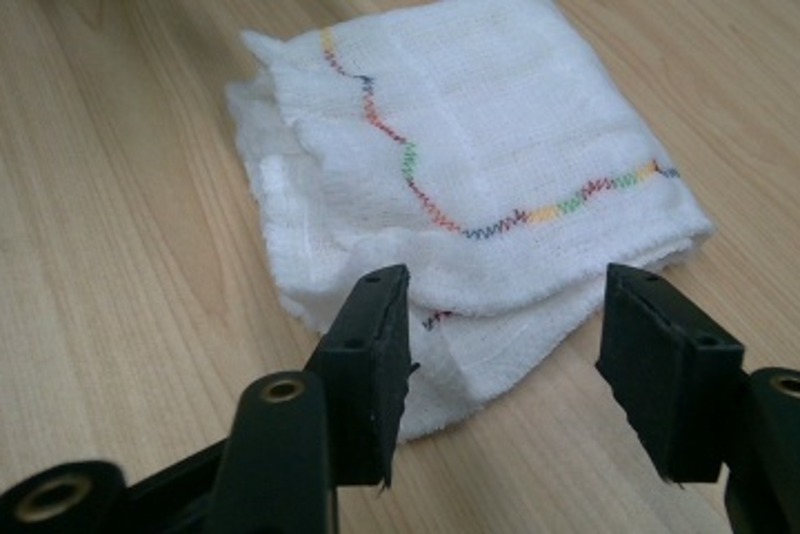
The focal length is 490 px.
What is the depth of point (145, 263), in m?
0.15
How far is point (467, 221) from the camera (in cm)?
15.1
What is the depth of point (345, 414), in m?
0.07
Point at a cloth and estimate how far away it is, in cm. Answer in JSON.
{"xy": [452, 152], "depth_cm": 15.8}
